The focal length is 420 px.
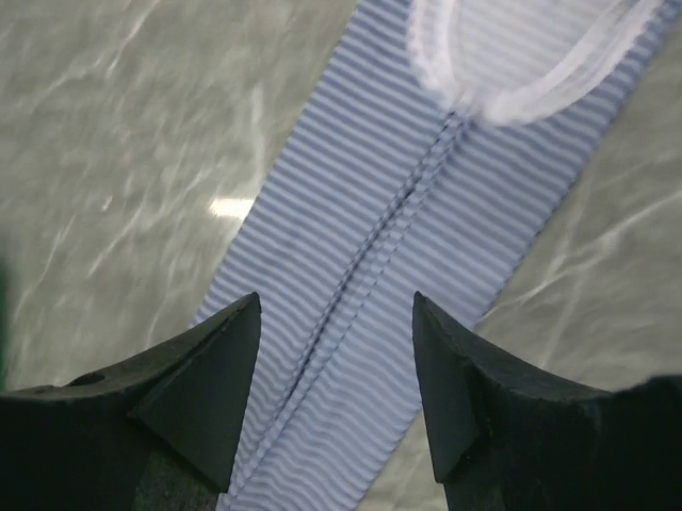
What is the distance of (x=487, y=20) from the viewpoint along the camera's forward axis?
0.991 ft

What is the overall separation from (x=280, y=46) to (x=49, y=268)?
295 millimetres

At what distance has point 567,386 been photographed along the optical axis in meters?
0.074

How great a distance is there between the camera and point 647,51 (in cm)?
28.2

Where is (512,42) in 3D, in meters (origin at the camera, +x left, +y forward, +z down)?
(-0.117, 0.299, -0.152)

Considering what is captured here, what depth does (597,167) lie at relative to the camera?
291mm

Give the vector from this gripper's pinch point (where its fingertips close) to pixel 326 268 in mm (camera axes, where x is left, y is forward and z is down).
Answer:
(13, 184, -6)

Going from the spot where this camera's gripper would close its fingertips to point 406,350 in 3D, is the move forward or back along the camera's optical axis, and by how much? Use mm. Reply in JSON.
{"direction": "forward", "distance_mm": 174}

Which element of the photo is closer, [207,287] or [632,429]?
[632,429]

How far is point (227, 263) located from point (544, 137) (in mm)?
263

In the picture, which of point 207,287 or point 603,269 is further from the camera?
point 207,287

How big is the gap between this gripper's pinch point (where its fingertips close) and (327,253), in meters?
0.185

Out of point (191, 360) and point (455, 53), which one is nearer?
point (191, 360)

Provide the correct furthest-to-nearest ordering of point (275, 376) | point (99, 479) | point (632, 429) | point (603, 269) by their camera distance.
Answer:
point (275, 376)
point (603, 269)
point (99, 479)
point (632, 429)

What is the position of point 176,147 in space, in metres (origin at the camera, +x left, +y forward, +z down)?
(0.148, 0.357, -0.091)

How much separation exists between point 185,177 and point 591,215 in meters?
0.319

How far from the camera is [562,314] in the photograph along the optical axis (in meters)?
0.299

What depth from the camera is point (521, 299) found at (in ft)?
0.999

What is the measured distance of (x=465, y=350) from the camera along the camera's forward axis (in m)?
0.093

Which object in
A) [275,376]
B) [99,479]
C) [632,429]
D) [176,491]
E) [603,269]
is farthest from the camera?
[275,376]

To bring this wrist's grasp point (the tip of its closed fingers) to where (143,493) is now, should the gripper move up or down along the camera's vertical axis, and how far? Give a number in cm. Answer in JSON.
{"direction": "down", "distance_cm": 2.3}

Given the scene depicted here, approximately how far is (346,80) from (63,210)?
11.22 inches

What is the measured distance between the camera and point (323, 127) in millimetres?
329

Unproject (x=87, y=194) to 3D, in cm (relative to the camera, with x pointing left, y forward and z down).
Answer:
(23.7, 37.7, -5.4)

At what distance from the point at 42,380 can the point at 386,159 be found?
38.3 cm

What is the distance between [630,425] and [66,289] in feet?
1.485

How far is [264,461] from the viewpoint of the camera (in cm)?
35.1
